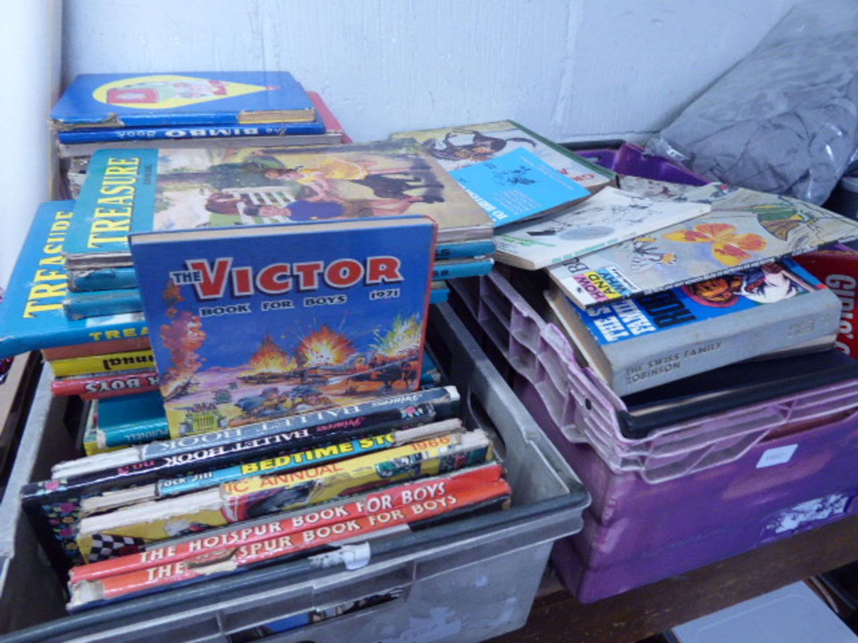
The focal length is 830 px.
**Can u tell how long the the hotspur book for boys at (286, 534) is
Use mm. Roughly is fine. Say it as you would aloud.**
Two hundred sixty-five millimetres

